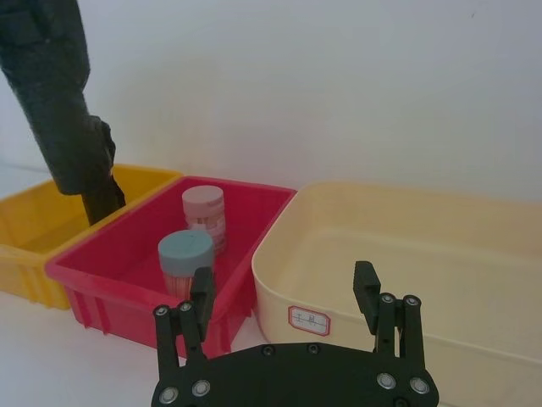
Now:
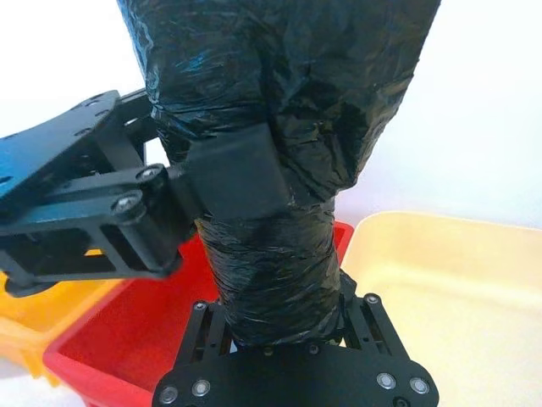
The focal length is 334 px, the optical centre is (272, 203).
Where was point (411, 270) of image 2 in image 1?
[346, 229]
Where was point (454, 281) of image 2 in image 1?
[379, 237]
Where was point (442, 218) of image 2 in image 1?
[368, 185]
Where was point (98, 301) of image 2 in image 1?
[87, 236]
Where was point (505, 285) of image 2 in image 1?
[417, 238]
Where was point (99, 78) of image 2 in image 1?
hidden
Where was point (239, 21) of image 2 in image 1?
out of view
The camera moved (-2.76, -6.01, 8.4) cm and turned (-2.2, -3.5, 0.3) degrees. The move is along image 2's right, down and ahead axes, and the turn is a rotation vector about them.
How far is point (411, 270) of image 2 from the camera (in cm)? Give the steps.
Same point in image 1: (346, 229)
Lens distortion: small
With the camera's turn undone = (346, 229) rotated by (2.2, 3.5, -0.3) degrees = (368, 216)
Disparity in y = 216 − 270 = -54 px
Pixels from centre = 216 − 203 = 13 px
Depth = (focal length × move down − pixels from centre × move ahead) / disparity = (334 × (-6.01) − 13 × 8.4) / (-54) = (-2007.34 − 109.2) / (-54) = -2116.54 / (-54) = 39.2 cm
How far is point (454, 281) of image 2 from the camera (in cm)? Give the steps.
Same point in image 1: (379, 237)
Lens distortion: small
With the camera's turn undone = (379, 237) rotated by (2.2, 3.5, -0.3) degrees = (402, 224)
Disparity in y = 224 − 281 = -57 px
Pixels from centre = 224 − 203 = 21 px
Depth = (focal length × move down − pixels from centre × move ahead) / disparity = (334 × (-6.01) − 21 × 8.4) / (-57) = (-2007.34 − 176.4) / (-57) = -2183.74 / (-57) = 38.3 cm
